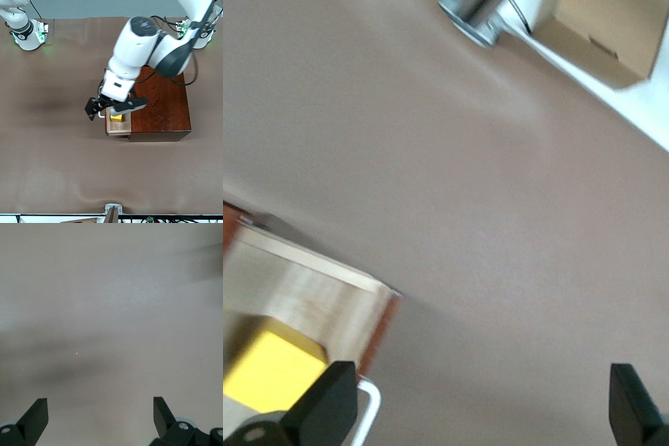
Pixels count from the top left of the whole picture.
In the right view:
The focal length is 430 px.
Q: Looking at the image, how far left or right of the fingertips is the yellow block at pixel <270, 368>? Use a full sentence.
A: The left-right offset of the yellow block at pixel <270, 368> with respect to the end effector is 15.8cm to the left.
